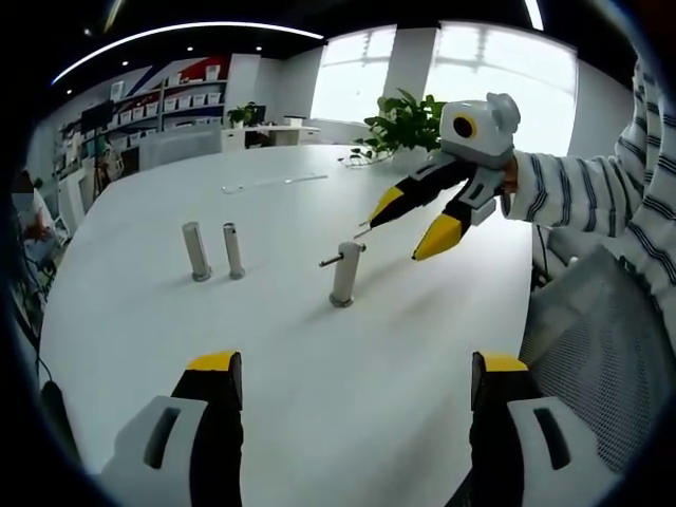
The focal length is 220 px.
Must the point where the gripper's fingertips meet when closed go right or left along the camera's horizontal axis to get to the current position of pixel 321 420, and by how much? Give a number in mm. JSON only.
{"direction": "left", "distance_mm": 25}

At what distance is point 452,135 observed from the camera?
19.2 cm

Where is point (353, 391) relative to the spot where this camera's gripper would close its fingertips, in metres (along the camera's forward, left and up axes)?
(0.035, 0.003, -0.044)

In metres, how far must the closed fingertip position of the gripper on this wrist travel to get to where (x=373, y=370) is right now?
0.065

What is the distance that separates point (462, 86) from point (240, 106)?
4406 millimetres

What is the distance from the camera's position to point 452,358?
0.185 metres

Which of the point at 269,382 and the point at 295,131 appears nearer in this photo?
the point at 269,382

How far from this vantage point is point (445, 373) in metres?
0.171

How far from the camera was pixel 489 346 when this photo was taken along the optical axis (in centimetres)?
19.9

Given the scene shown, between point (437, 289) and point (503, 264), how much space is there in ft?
0.677

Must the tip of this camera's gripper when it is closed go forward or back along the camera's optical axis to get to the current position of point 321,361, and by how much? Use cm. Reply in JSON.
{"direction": "forward", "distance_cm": 5.2}

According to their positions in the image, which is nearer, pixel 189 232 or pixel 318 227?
pixel 189 232

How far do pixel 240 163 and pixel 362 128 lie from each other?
112.02 inches

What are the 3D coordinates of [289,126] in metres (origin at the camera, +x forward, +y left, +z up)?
(3.022, 0.991, 2.088)

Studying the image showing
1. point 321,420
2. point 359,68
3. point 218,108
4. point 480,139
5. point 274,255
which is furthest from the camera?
point 218,108

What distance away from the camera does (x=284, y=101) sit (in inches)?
157.18

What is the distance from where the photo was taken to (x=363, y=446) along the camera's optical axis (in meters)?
0.113

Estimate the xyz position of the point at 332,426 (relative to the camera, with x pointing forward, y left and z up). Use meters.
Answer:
(0.124, 0.014, -0.118)

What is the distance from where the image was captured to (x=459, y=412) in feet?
0.451

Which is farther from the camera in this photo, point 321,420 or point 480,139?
point 480,139

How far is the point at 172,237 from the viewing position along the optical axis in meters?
0.264

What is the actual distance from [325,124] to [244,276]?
3986 millimetres

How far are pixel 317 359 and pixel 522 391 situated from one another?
0.151 m

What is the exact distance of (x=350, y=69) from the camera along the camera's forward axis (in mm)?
2706

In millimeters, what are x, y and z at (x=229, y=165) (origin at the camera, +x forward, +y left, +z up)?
(626, 412, 311)

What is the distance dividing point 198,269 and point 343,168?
627mm

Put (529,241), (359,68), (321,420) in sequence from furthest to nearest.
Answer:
(359,68), (529,241), (321,420)
